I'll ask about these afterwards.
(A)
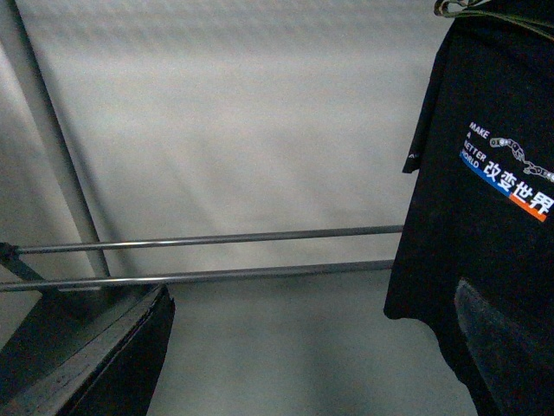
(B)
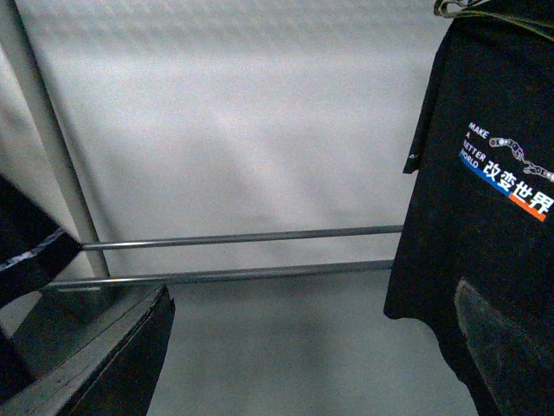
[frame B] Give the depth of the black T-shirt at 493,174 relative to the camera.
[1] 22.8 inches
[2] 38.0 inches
1

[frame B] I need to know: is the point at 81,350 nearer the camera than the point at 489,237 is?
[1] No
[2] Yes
2

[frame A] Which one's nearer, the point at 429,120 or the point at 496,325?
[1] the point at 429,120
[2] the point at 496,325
2

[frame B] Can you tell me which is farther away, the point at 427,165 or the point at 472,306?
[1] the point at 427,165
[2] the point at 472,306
1

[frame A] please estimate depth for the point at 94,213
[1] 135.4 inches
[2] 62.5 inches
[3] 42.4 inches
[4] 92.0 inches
2

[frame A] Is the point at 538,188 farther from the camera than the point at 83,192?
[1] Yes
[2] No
2

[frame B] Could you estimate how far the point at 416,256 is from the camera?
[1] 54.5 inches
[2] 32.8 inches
2

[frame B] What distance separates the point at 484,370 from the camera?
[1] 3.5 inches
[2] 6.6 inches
1

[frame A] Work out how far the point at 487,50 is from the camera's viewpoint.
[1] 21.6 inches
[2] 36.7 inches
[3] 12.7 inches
1

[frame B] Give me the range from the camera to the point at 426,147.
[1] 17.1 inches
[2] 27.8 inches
2

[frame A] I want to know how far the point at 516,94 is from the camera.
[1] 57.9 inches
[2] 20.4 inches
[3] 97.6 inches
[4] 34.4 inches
2

